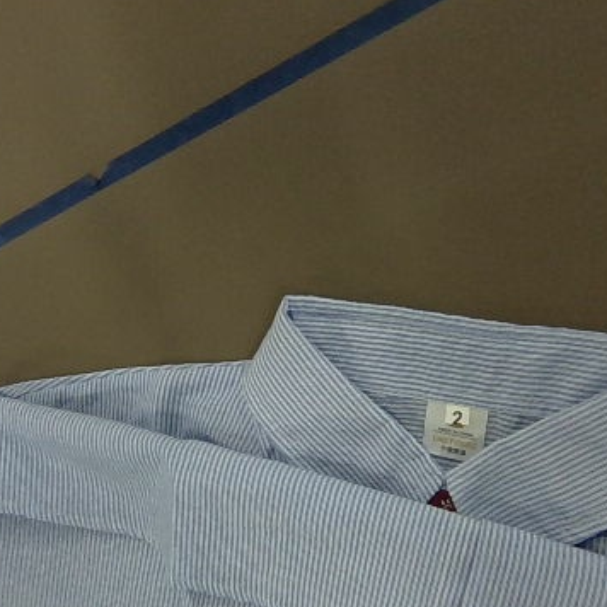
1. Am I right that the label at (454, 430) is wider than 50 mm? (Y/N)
N
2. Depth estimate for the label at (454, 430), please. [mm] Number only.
330
